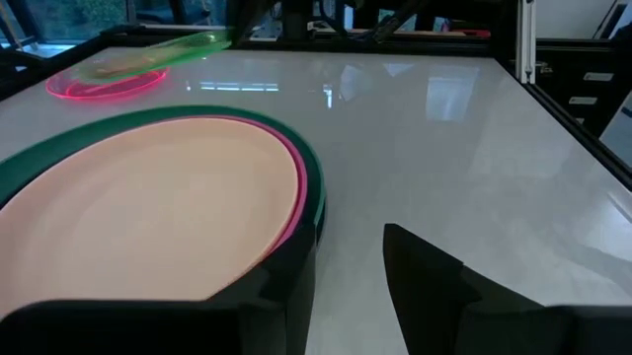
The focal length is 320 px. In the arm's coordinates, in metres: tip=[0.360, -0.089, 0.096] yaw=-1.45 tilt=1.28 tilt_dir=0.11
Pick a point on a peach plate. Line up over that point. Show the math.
Peach plate: pixel (148, 206)
Going straight down, the gripper lands: below the image
Gap right in the image ≈ -0.138 m
Gap up in the image ≈ 0.106 m
Image right, in the arm's axes = (cos(yaw), sin(yaw)) = (cos(-1.45), sin(-1.45)) = (0.121, -0.993)
Image up, in the arm's axes = (-sin(yaw), cos(yaw)) = (0.993, 0.121)
Move = gap right × image right + gap up × image up = -0.138 × (0.121, -0.993) + 0.106 × (0.993, 0.121) = (0.089, 0.150) m
Target = tip + move = (0.360, -0.089) + (0.089, 0.150) = (0.449, 0.061) m
Distance to move = √(0.089² + 0.150²) = 0.174 m
Lined up before moving (within 0.02 m)? 0.174 ≥ 0.02, so no
